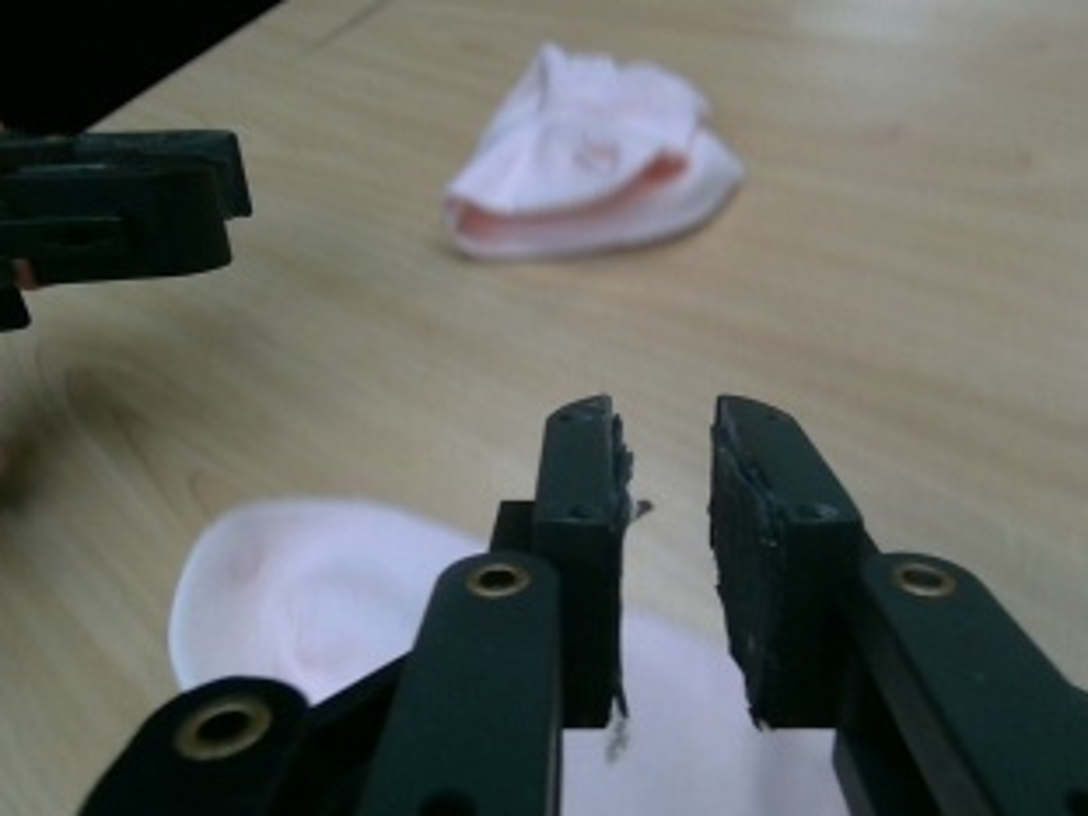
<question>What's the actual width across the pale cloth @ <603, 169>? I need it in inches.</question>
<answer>3.3 in</answer>
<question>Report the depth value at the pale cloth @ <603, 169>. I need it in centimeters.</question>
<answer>23.3 cm</answer>
